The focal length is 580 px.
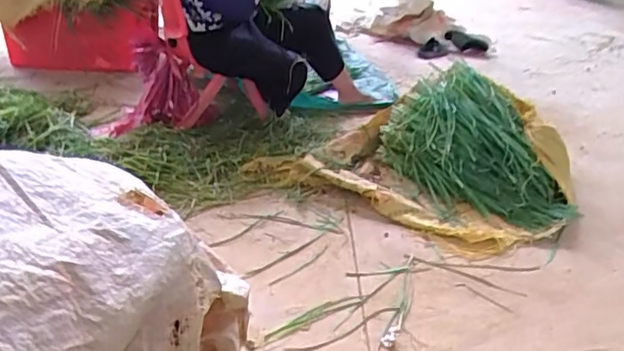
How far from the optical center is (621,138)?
2.328 metres

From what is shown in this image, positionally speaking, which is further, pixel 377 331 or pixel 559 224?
pixel 559 224

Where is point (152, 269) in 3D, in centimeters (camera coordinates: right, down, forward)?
(-18.8, 11.1, 68.2)

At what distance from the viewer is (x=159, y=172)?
1.726 m

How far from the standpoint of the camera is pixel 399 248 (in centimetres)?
147.5

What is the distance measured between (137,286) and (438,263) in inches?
37.24

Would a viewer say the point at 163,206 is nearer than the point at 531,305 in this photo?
Yes

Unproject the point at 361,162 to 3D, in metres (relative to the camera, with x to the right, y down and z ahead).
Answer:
(0.159, -0.043, 1.886)

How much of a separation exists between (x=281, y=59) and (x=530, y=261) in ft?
3.328

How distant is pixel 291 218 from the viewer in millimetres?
1561

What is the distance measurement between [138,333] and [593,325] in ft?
3.311

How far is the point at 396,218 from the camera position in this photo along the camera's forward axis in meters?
1.594

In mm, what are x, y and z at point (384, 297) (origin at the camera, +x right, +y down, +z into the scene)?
(163, 272, 1309)

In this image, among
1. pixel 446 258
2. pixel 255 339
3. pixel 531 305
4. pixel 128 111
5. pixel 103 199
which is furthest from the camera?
pixel 128 111

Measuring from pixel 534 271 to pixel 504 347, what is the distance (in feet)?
1.040

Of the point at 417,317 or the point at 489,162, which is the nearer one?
the point at 417,317

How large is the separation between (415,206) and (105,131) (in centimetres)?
113.7

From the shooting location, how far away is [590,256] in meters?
1.484

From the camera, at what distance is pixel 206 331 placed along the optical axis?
2.812 ft

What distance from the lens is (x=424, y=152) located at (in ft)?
5.910

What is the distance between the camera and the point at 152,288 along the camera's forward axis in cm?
67.0

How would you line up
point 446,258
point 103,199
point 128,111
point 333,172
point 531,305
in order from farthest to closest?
point 128,111 > point 333,172 > point 446,258 > point 531,305 > point 103,199

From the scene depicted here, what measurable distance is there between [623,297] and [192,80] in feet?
5.156
